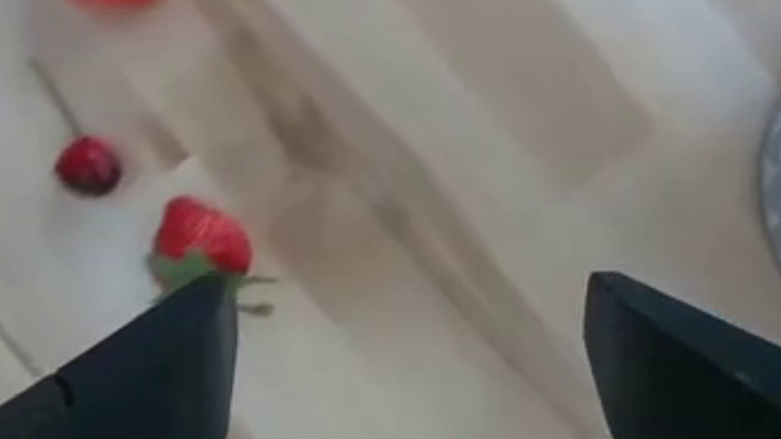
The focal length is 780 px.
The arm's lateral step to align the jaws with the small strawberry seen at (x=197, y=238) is six centimetres left.
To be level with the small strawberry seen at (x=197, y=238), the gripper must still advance twelve centimetres.
